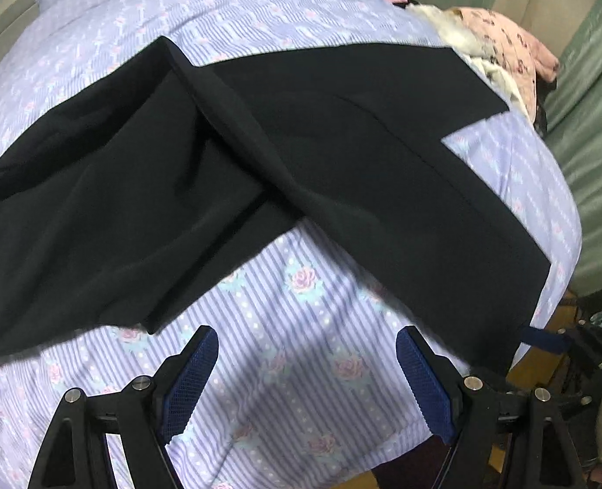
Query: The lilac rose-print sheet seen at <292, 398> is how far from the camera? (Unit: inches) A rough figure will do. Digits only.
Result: 7
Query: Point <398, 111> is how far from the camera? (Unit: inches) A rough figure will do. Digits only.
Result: 11
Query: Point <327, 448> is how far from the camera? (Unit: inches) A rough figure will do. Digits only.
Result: 7
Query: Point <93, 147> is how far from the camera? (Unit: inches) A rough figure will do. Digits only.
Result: 8
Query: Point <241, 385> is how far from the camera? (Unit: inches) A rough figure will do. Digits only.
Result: 7
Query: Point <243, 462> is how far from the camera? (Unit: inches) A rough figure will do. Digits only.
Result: 6
